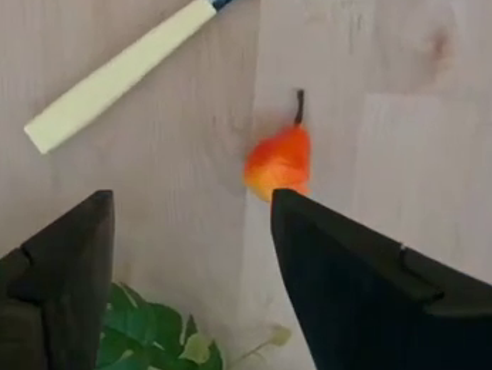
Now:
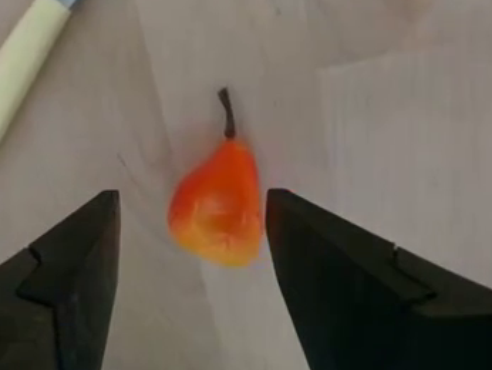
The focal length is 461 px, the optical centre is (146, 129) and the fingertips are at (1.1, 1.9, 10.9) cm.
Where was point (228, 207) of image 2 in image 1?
[291, 166]
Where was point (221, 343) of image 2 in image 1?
[243, 270]
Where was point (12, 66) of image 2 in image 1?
[160, 40]
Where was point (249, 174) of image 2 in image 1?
[306, 150]
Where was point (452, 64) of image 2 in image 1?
[452, 111]
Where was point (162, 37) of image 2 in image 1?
[270, 46]
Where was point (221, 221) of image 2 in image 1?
[285, 175]
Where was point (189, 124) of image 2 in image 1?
[271, 108]
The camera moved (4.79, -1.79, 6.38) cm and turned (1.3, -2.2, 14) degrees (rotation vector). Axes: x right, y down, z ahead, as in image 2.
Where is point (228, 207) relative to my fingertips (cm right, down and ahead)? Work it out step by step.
In image 1: (291, 166)
Lens distortion: small
Without the rotation = (291, 166) rotated by (-1.3, 2.2, -14) degrees = (317, 138)
Shift in x = 317 - 228 = 89 px
Pixels from centre = 317 - 146 = 171 px
Depth = (focal length * move right - pixels from centre * move ahead) / shift = (461 * 4.79 - 171 * 6.38) / 89 = (2208.19 - 1090.98) / 89 = 1117.21 / 89 = 12.6 cm
Right of the camera = (x - centre x) * depth / focal length = (228 - 146) * 12.6 / 461 = 2.2 cm
Down from the camera = (y - centre y) * depth / focal length = (207 - 129) * 12.6 / 461 = 2.1 cm
From the fingertips = (right, down, depth) - fingertips = (2.2, 2.1, 12.6) - (1.1, 1.9, 10.9) = (1.1, 0.2, 1.7) cm
Between the fingers? maybe
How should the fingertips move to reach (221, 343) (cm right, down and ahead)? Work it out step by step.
In image 1: (243, 270)
Lens distortion: small
Without the rotation = (243, 270) rotated by (-1.3, 2.2, -14) degrees = (295, 253)
Shift in y = 253 - 343 = -90 px
Pixels from centre = 253 - 129 = 124 px
Depth = (focal length * move down - pixels from centre * move ahead) / shift = (461 * (-1.79) - 124 * 6.38) / (-90) = (-825.19 - 791.12) / (-90) = -1616.31 / (-90) = 18.0 cm
Right of the camera = (x - centre x) * depth / focal length = (221 - 146) * 18.0 / 461 = 2.9 cm
Down from the camera = (y - centre y) * depth / focal length = (343 - 129) * 18.0 / 461 = 8.4 cm
From the fingertips = (right, down, depth) - fingertips = (2.9, 8.4, 18.0) - (1.1, 1.9, 10.9) = (1.8, 6.5, 7.1) cm
Between the fingers? no
